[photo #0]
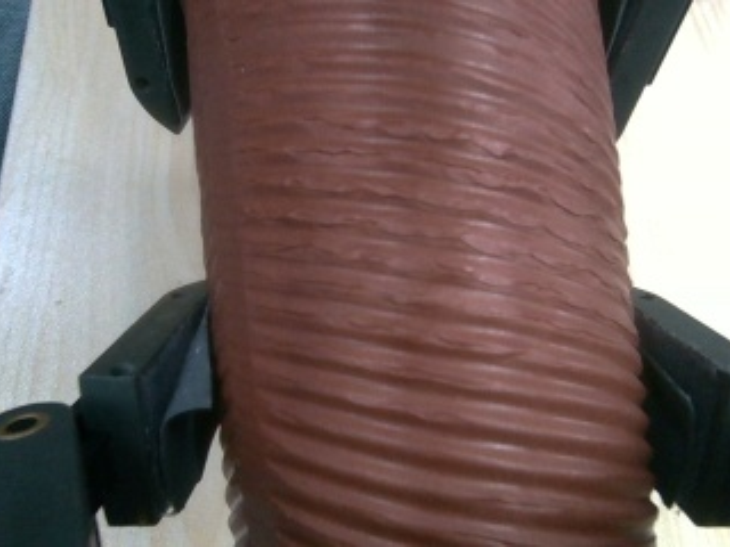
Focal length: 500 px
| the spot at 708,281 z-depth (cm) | 18.7 |
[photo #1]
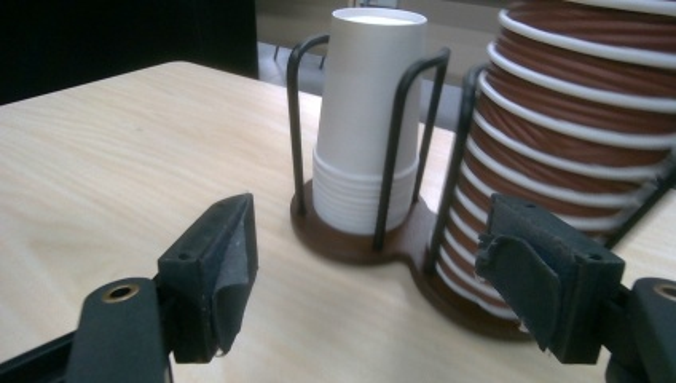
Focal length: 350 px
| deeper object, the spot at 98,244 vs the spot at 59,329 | spot at 98,244 |
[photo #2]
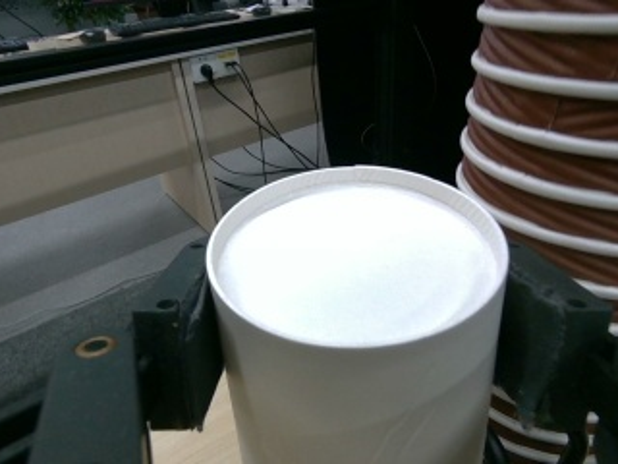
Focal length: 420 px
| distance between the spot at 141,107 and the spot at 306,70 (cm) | 59.3 |
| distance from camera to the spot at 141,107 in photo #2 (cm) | 129.4 |
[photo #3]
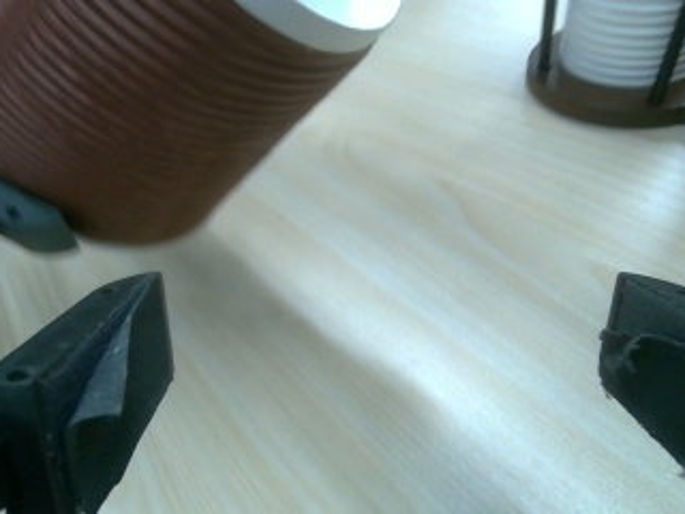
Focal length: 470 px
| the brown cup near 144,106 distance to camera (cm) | 10.2 |
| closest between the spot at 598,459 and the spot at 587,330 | spot at 598,459 |
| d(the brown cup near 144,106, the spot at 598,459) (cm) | 16.2 |
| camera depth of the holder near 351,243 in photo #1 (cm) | 24.0 |
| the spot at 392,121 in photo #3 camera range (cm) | 28.5 |
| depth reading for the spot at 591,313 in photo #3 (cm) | 17.8 |
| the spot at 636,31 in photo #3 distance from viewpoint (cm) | 22.8 |
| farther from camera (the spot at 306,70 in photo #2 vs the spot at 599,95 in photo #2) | spot at 306,70 in photo #2 |
